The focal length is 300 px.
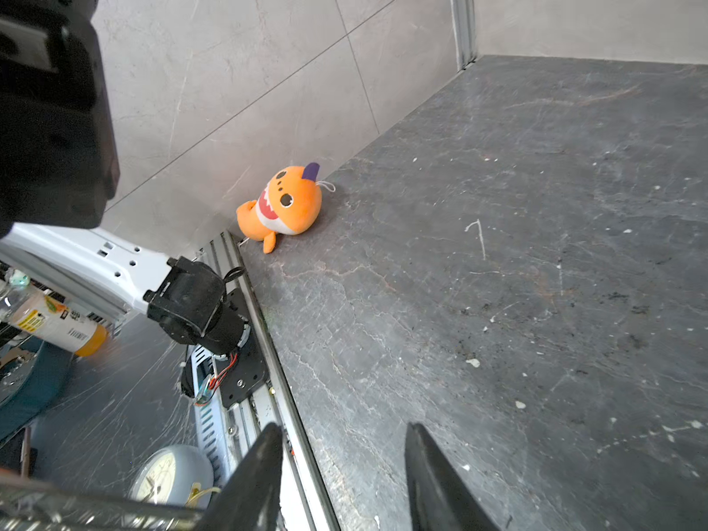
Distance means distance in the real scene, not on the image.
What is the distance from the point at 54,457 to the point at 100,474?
0.452 feet

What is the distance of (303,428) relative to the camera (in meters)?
0.355

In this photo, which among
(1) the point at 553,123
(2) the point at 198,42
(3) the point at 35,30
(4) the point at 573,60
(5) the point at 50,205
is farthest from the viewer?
(4) the point at 573,60

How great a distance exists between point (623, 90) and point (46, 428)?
1.092 metres

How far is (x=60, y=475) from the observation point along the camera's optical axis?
43.6 centimetres

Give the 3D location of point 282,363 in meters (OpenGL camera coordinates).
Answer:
(-0.099, -0.127, -0.407)

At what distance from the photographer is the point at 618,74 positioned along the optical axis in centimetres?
48.9

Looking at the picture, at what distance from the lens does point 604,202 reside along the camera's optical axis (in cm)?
36.6

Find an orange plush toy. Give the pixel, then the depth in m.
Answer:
[280, 202], 0.511 m

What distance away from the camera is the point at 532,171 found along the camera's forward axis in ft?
1.436

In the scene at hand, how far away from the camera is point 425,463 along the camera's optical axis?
0.238 feet

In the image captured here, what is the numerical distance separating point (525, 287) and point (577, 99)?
35.5 cm

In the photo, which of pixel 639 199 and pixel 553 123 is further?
pixel 553 123

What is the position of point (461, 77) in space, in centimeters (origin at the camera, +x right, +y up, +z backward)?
(24.5, 40.5, -69.3)

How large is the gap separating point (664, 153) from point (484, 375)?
0.344m

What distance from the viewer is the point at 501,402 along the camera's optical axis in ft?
0.934

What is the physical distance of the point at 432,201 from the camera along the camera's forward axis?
483 mm
